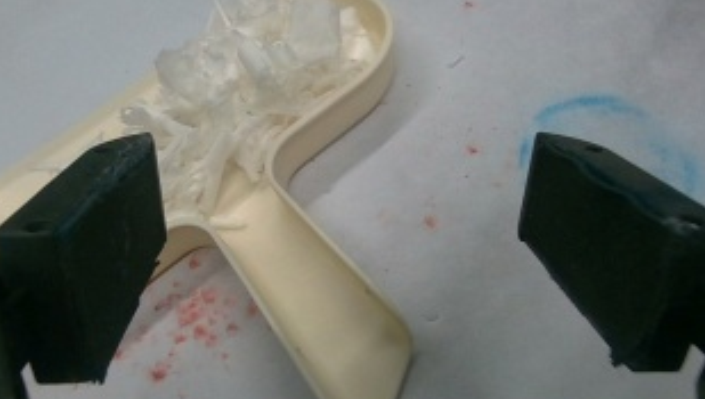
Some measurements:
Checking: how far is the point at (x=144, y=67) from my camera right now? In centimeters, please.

Its depth is about 22.6 cm.

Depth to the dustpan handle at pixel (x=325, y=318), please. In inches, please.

Maybe 5.5 in.

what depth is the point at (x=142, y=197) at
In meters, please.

0.093 m from the camera.

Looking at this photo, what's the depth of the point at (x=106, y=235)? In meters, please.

Looks like 0.078 m.

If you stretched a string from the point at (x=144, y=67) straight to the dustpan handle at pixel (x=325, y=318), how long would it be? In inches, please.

Estimated: 6.2 in.

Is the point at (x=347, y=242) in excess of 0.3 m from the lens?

No

